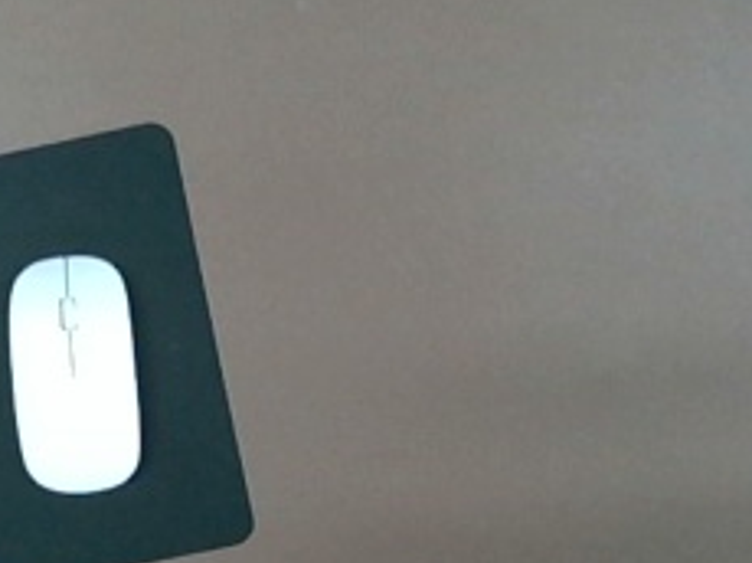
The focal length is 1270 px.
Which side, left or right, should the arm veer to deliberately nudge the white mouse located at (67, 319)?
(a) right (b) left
b
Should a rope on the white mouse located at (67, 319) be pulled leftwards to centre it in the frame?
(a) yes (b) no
b
